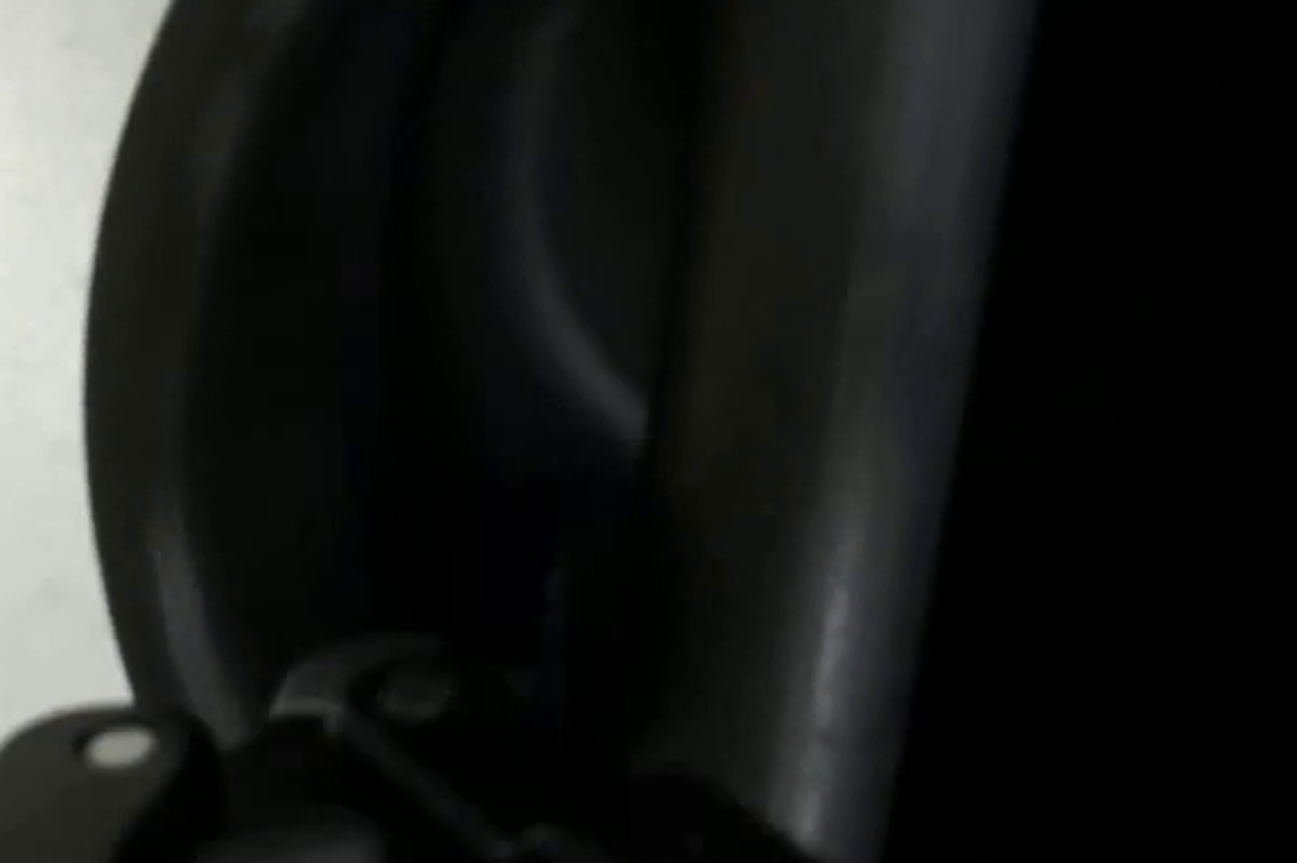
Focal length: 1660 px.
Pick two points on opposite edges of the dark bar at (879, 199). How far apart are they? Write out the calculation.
Physical span: about 2.3 cm
Edges: (701, 165), (994, 221)
Apparent span = sqrt((994 - 701)^2 + (221 - 165)^2) = 298 px
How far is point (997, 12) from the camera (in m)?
0.122
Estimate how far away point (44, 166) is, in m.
0.275
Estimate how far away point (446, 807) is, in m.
0.103
